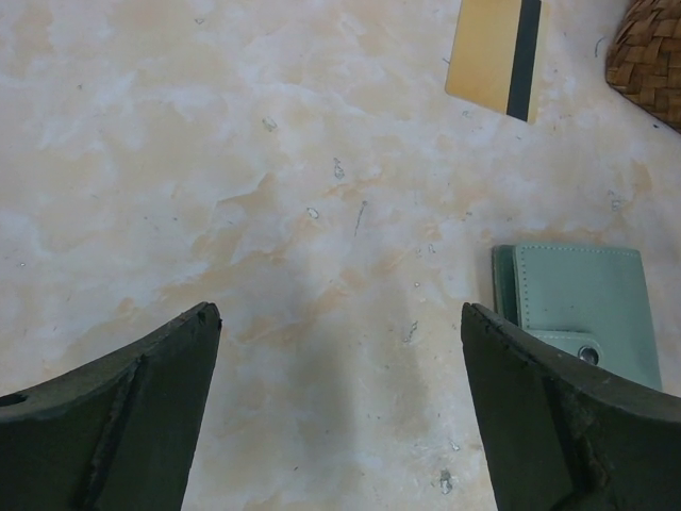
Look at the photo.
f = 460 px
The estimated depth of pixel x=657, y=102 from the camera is 260 mm.
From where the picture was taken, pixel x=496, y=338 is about 117 mm away.
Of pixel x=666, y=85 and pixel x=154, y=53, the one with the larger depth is pixel x=666, y=85.
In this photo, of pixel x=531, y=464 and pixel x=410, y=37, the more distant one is pixel x=410, y=37.
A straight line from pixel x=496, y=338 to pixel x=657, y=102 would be 228 mm long.
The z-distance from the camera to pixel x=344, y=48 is 235 mm.
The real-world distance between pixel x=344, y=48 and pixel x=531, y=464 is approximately 208 mm.
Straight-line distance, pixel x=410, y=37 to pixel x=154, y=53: 130 mm.
